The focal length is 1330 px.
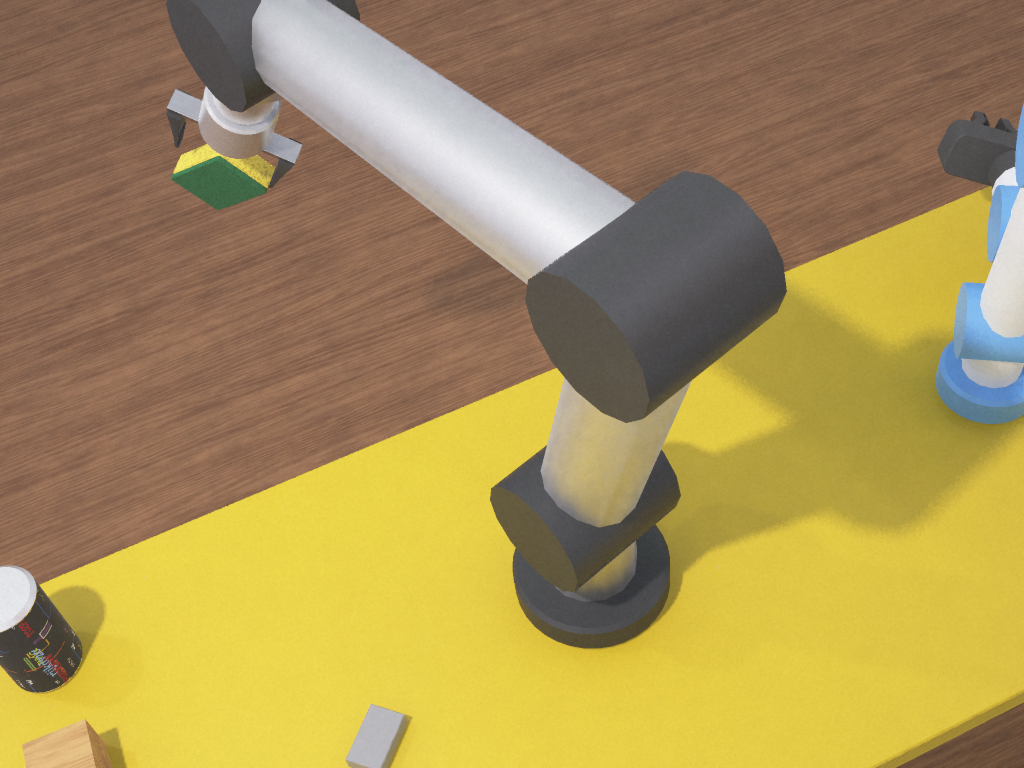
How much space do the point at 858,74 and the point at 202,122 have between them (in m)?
1.78

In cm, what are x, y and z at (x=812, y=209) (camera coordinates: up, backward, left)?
(32.4, -246.0, -55.7)

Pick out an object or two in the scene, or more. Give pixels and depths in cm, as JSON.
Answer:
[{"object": "sponge", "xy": [222, 177], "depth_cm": 135.1}]

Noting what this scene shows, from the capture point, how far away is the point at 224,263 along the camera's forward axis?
251.8 centimetres

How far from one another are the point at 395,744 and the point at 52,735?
28.8 centimetres

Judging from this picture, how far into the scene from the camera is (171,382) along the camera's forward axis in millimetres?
2346

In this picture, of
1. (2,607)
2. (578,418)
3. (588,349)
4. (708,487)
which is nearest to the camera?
(588,349)

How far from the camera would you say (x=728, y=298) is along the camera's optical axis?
2.546 ft

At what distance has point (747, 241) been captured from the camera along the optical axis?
0.78 m

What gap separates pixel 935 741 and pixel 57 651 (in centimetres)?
76.1

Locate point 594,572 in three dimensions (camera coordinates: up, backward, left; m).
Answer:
(-0.154, -1.084, -0.067)

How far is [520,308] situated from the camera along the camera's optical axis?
2.38 metres

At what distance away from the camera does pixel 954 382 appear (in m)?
1.28

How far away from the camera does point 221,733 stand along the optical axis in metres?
1.16

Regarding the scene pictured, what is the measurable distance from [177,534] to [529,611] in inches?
14.40

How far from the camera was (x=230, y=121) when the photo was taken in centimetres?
121.7

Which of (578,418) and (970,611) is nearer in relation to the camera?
(578,418)

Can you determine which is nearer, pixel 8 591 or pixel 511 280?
pixel 8 591
